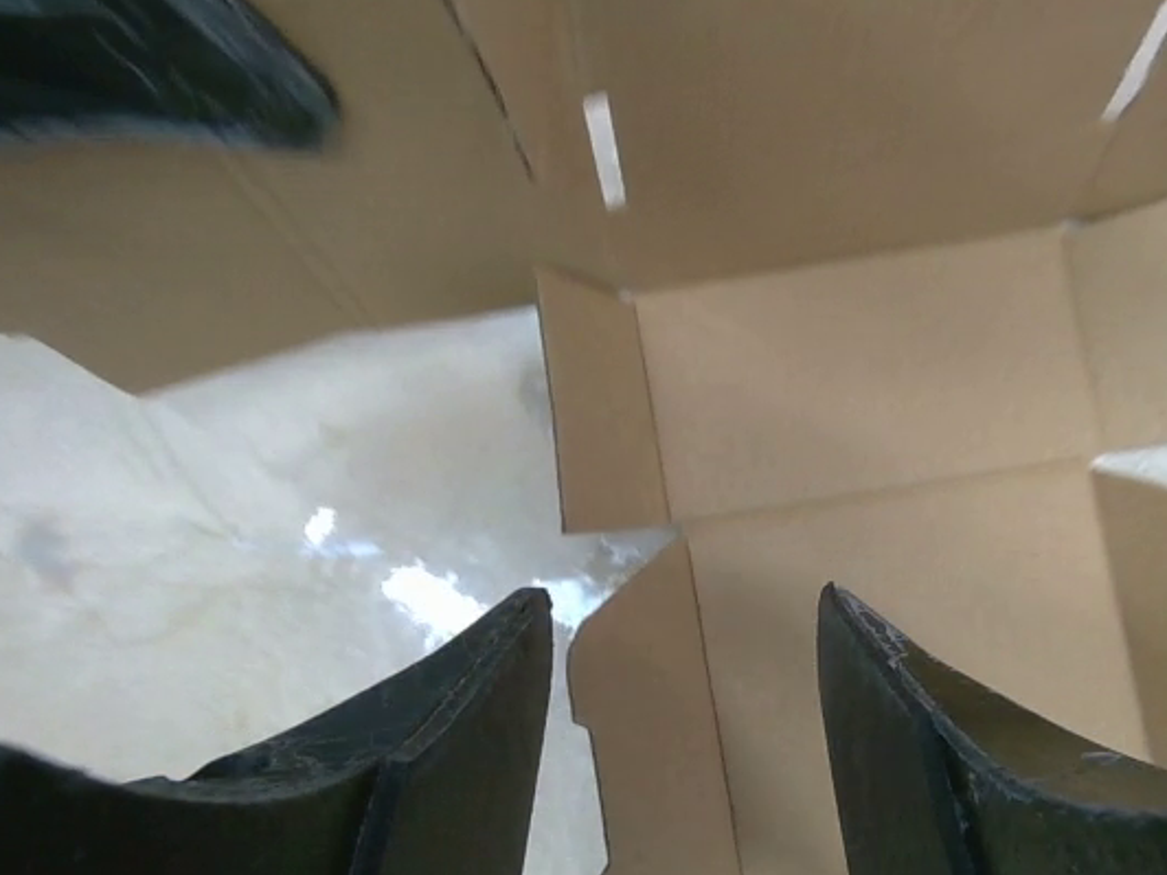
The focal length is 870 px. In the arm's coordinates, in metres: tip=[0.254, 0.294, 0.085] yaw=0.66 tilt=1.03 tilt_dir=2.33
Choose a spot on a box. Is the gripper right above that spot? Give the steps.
Box: pixel (893, 246)
Where the gripper would land: (726, 614)
Offset right in the image ≈ 0.043 m
Offset up in the image ≈ 0.091 m
Image right, in the arm's axes = (cos(yaw), sin(yaw)) = (cos(0.66), sin(0.66)) = (0.790, 0.613)
Image up, in the arm's axes = (-sin(yaw), cos(yaw)) = (-0.613, 0.790)
Move = offset right × image right + offset up × image up = 0.043 × (0.790, 0.613) + 0.091 × (-0.613, 0.790) = (-0.022, 0.098) m
Target = tip + move = (0.254, 0.294) + (-0.022, 0.098) = (0.232, 0.392) m
Distance to move = √((-0.022)² + 0.098²) = 0.100 m
Lined up (within 0.02 m)? 0.100 ≥ 0.02, so no
